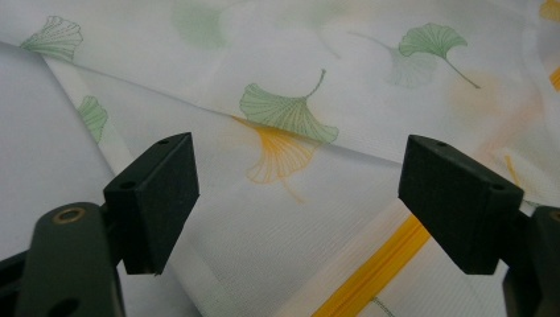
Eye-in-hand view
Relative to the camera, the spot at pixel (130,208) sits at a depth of 0.065 meters.
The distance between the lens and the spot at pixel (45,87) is 0.151 meters.
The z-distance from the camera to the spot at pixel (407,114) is 0.167 meters.
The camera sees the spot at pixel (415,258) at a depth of 0.124 meters.
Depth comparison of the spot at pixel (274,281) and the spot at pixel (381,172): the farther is the spot at pixel (381,172).
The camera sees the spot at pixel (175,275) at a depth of 0.113 meters.
